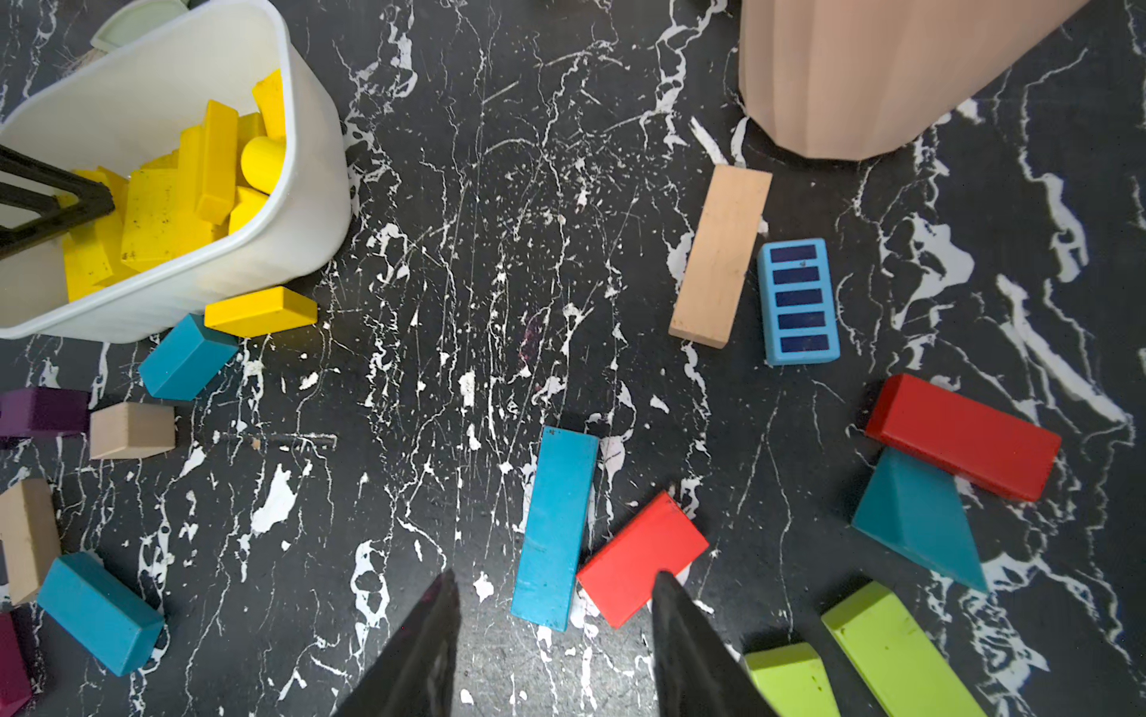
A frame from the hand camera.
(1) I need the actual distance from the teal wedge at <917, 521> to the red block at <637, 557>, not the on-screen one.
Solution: 4.5 inches
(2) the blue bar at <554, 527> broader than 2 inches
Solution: no
